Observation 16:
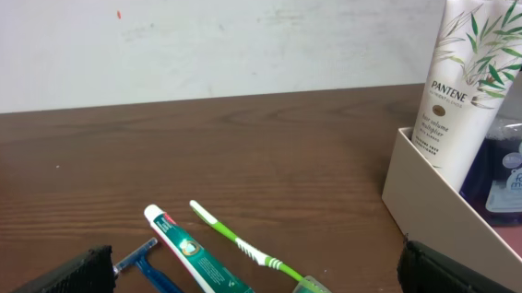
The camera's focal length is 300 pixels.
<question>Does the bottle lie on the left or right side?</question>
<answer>right</answer>
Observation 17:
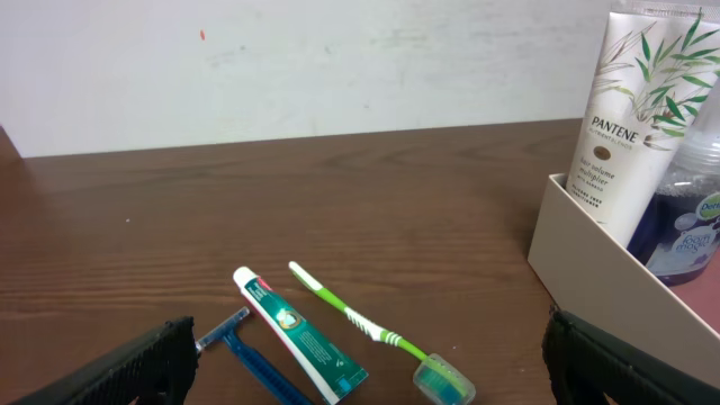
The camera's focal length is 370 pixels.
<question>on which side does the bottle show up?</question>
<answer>right</answer>
